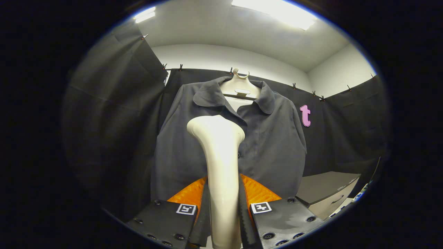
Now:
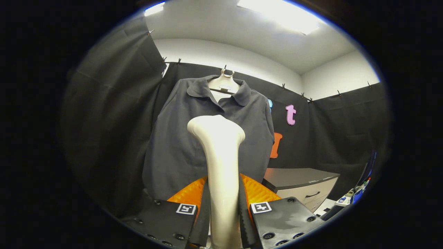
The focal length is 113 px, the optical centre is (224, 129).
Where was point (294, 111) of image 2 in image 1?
[308, 111]
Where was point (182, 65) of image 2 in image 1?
[185, 71]
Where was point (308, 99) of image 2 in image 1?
[319, 97]
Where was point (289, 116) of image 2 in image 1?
[304, 117]
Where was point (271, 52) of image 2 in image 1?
[274, 51]
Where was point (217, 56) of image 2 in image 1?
[220, 60]
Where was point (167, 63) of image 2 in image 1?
[168, 70]
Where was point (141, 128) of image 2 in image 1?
[147, 143]
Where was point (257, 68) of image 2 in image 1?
[263, 69]
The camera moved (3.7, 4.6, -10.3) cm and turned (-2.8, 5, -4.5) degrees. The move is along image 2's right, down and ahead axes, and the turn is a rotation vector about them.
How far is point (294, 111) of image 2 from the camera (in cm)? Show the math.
In image 1: (308, 111)
Lens distortion: too large to triangulate
Estimated depth ~ 128.9 cm
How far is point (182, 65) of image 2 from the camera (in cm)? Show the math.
In image 1: (185, 71)
Lens distortion: too large to triangulate
Estimated depth ~ 116.3 cm
